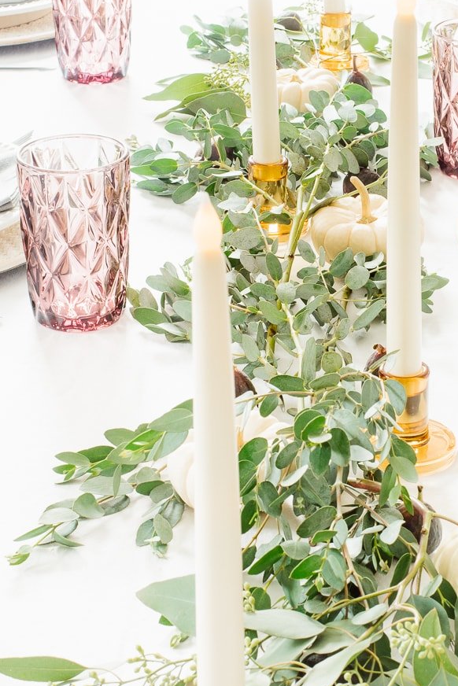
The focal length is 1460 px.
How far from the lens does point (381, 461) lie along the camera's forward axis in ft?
2.57

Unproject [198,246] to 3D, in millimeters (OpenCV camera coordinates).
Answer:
(-10, -31, 464)

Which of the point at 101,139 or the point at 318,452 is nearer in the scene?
the point at 318,452

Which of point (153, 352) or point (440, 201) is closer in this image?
point (153, 352)

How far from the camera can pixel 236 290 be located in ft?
3.42

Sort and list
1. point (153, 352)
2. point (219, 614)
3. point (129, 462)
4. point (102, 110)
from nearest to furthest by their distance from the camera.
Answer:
point (219, 614) < point (129, 462) < point (153, 352) < point (102, 110)

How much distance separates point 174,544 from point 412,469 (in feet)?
0.52

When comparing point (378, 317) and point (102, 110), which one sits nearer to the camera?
point (378, 317)

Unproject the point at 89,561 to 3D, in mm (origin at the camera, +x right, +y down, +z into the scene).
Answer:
(-74, 116, 779)

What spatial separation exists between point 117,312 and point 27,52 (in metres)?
0.73

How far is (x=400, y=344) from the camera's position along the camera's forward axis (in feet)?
2.66

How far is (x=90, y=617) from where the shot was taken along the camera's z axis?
0.73 meters

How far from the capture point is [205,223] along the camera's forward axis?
1.52 ft

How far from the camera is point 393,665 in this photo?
0.62 metres

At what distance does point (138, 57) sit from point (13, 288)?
0.62m

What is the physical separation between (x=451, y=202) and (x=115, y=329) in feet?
1.24

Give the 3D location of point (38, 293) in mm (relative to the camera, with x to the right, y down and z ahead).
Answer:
(-138, -36, 1068)

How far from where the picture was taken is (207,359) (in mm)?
471

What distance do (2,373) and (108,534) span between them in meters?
0.23

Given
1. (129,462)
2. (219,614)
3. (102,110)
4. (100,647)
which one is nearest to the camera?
(219,614)

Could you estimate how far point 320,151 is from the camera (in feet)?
4.05

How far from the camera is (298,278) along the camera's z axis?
3.37ft

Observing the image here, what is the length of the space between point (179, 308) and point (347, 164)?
0.78 ft
